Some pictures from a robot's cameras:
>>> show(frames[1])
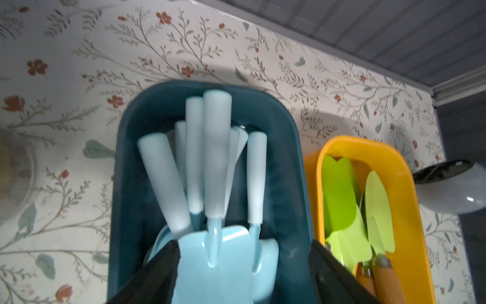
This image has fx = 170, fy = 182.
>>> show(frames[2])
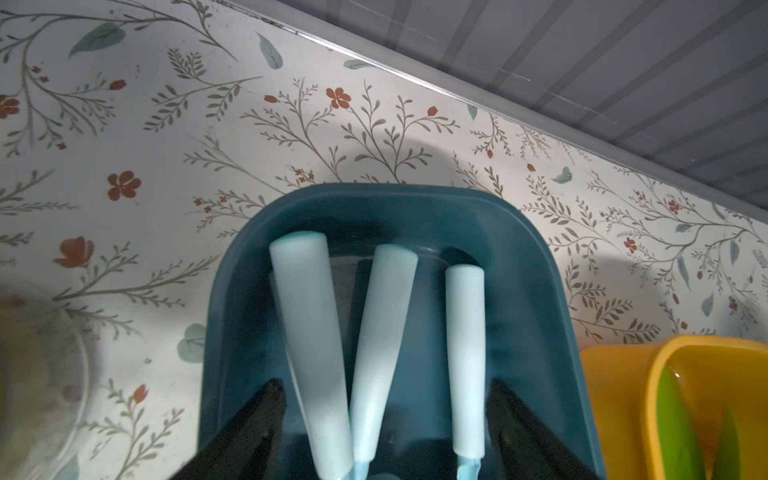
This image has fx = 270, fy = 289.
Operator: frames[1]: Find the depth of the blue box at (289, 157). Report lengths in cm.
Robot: 19.0 cm.
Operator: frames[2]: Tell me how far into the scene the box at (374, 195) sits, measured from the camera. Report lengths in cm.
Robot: 12.5 cm.
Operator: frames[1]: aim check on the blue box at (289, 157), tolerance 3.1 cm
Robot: No.
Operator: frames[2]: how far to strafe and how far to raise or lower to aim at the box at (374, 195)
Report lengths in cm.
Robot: Left by 0.4 cm, up by 4.8 cm.
